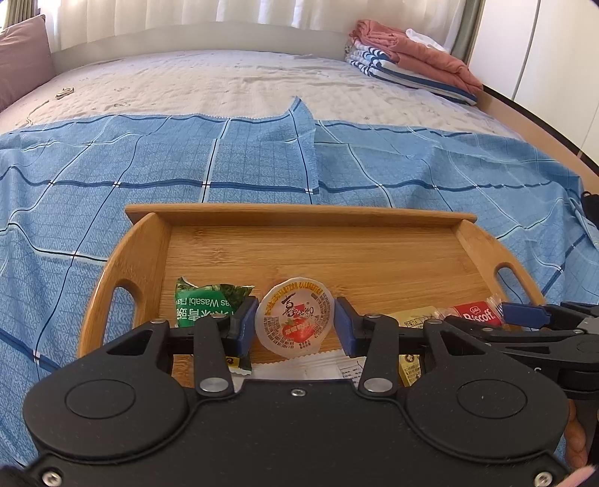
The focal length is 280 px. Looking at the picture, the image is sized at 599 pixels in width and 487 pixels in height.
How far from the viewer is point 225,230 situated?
229 mm

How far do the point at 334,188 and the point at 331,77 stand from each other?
70.1 centimetres

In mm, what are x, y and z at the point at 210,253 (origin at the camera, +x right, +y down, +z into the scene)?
(-68, 14, 210)

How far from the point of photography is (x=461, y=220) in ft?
0.936

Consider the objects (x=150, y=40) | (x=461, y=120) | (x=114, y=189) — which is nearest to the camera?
(x=114, y=189)

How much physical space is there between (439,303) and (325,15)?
132.6cm

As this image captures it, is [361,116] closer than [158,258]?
No

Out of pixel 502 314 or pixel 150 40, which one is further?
pixel 150 40

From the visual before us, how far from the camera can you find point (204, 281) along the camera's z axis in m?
0.191

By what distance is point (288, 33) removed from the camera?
1.054 m

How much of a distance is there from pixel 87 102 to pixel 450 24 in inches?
67.14

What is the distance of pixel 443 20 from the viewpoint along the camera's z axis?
103.6cm

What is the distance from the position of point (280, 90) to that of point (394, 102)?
338 millimetres

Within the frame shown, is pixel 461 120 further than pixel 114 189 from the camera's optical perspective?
Yes

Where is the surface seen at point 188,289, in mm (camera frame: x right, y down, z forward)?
(-65, 32, 156)

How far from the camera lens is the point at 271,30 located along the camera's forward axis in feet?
3.369

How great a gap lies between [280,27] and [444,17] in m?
0.922

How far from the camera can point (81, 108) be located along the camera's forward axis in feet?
1.463

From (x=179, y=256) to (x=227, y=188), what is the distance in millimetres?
101

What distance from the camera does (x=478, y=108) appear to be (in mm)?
1041

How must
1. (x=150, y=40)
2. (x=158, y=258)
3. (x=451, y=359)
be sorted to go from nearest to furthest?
(x=451, y=359), (x=158, y=258), (x=150, y=40)

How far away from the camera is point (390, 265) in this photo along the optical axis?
0.232 m

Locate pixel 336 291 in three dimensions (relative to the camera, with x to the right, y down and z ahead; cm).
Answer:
(2.9, 4.1, 20.5)
